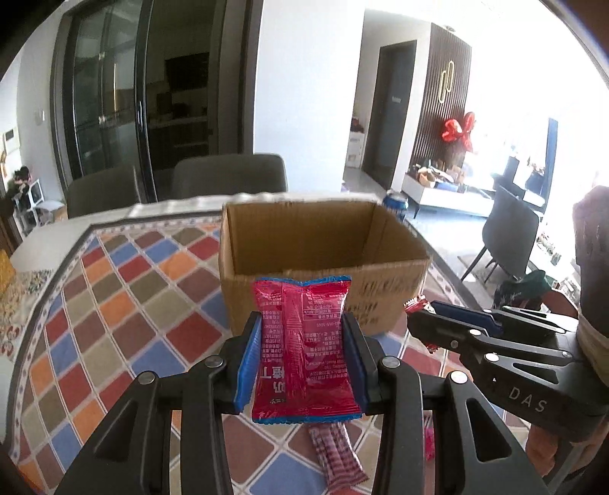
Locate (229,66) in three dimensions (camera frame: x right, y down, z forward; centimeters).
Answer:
(-44.2, -118.2, 102.6)

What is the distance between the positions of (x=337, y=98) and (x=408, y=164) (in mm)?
1528

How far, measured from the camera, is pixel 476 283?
1534 millimetres

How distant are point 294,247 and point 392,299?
0.169m

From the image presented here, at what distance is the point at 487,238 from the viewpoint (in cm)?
115.3

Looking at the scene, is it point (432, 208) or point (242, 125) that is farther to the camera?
point (432, 208)

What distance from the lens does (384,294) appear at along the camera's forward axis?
0.254 metres

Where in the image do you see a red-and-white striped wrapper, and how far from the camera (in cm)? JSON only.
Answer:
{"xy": [335, 457], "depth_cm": 18.5}

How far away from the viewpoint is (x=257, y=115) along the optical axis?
3.722 ft

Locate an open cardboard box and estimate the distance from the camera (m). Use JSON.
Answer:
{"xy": [324, 244], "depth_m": 0.372}

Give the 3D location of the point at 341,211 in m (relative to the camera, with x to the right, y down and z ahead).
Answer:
(0.059, -0.072, 0.341)

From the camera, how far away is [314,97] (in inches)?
44.43

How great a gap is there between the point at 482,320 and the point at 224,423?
0.276m

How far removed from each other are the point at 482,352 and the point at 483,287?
6.615ft

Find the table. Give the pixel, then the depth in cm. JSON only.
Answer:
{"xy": [114, 305], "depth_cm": 31.5}

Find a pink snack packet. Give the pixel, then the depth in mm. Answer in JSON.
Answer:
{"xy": [305, 350], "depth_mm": 107}

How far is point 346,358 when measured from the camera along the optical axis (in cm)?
10.0

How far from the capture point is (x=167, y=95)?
2.313 meters

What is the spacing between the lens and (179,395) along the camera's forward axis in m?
0.063

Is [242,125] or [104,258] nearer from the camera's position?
[104,258]
